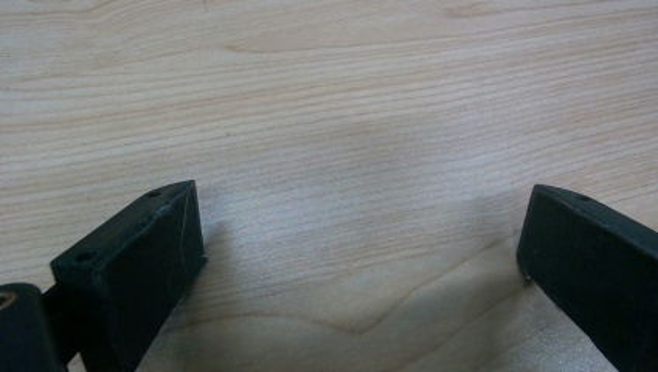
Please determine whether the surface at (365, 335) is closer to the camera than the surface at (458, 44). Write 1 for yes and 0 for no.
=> 1
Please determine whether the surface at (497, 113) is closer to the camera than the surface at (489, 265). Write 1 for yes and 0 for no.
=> 0
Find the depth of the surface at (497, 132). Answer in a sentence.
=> I'd estimate 4.5 inches.
